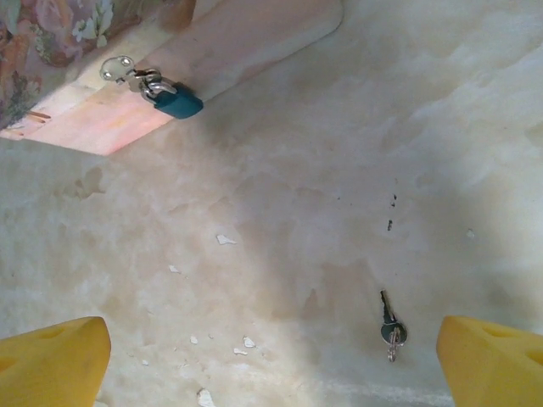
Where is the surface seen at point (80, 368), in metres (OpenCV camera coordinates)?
(-0.047, 0.040, 0.081)

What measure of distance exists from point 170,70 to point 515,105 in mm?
195

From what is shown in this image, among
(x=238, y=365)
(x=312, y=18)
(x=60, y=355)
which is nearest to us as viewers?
(x=60, y=355)

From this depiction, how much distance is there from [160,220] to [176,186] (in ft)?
0.100

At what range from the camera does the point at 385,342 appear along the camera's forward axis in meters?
0.185

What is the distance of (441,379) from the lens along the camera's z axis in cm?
17.2

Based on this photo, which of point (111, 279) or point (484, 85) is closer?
point (484, 85)

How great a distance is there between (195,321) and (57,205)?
0.658ft

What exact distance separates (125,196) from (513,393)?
28.6 cm

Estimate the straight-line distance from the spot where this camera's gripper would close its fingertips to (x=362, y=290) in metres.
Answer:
0.113

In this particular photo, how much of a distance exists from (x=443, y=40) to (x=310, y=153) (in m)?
0.096

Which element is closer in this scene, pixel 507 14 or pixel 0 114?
pixel 507 14

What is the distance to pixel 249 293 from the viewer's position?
22.7 cm

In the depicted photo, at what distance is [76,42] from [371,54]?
173 millimetres

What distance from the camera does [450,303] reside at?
172 mm

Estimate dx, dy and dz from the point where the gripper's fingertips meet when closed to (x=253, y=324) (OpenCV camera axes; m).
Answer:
(-0.013, 0.043, 0.130)

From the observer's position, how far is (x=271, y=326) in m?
0.218

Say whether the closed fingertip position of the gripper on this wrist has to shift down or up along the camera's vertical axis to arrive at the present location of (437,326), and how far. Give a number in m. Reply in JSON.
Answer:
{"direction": "down", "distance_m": 0.027}

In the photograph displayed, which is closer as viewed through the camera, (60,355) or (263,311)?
(60,355)

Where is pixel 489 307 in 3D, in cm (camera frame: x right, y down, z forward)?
(10.9, 5.0, 16.4)

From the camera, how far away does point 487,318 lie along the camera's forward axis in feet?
0.540

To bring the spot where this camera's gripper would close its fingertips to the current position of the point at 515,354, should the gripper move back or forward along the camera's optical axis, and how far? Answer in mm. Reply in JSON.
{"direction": "back", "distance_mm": 25}

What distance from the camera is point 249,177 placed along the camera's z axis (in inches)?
9.17

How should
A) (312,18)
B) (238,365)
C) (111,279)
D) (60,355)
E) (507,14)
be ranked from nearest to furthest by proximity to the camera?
(60,355), (507,14), (312,18), (238,365), (111,279)

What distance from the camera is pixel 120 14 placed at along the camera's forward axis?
0.574 feet

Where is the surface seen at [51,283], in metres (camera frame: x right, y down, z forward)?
(-0.219, 0.076, 0.329)

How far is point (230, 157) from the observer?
0.791 feet
